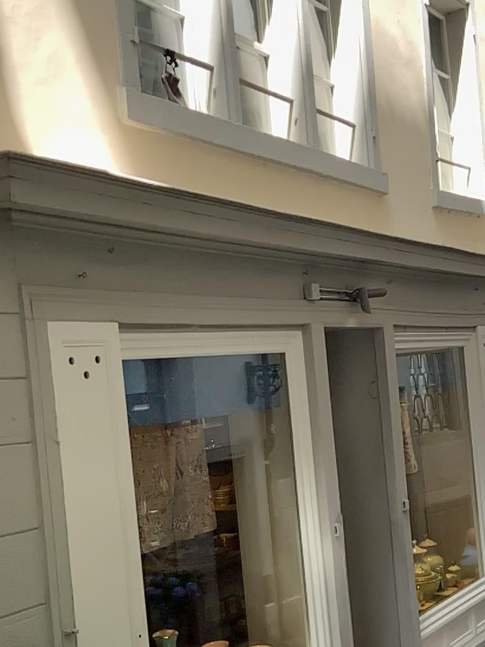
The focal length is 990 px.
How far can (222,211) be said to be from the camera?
4.30 meters

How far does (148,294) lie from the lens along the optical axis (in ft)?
13.8

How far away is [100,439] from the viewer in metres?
3.78

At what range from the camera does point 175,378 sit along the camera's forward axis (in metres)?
4.51

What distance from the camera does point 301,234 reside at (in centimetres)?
480

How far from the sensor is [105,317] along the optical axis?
3.94 m

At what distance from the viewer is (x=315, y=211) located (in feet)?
16.4

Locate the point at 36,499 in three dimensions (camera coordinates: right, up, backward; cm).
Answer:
(-74, -63, -353)

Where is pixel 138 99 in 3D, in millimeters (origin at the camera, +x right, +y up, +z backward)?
(-444, 957, -4372)

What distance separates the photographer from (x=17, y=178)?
342 centimetres

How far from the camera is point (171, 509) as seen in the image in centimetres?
493
